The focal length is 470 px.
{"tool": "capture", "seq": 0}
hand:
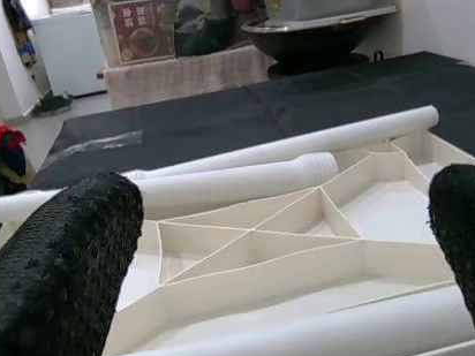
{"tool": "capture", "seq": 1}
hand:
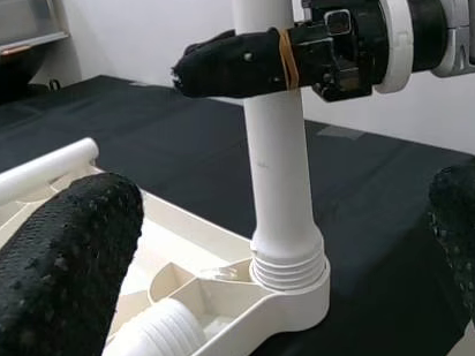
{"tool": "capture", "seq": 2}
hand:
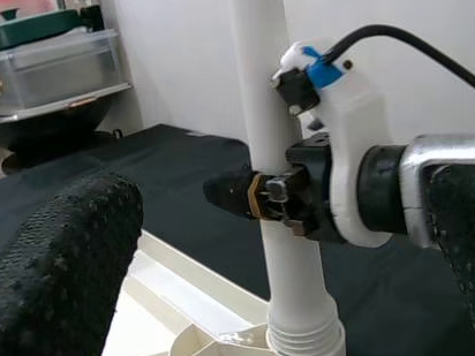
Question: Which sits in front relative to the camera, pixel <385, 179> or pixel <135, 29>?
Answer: It's pixel <385, 179>.

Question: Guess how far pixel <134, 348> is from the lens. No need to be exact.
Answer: Pixel <134, 348> sits about 0.38m away.

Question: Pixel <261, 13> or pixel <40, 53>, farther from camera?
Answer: I'd go with pixel <40, 53>.

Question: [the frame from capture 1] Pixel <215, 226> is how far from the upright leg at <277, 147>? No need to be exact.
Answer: roughly 0.12m

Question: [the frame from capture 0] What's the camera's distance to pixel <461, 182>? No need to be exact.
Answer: It's 0.09m away.

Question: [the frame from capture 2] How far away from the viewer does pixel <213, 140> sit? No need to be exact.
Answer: Approximately 0.89m.

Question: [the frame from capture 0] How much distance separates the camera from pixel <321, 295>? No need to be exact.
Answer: It's roughly 0.34m from the lens.

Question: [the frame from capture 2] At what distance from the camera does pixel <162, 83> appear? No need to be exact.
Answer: I'd say 1.02m.

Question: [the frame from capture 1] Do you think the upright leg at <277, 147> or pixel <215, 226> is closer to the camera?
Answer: Pretty sure it's the upright leg at <277, 147>.

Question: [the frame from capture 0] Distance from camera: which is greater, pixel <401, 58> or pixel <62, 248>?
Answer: Pixel <401, 58> is the more distant one.

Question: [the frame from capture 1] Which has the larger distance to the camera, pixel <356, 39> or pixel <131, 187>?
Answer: Pixel <356, 39>, I'd say.

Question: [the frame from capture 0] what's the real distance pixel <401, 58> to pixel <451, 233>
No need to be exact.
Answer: About 0.98m, straight-line.

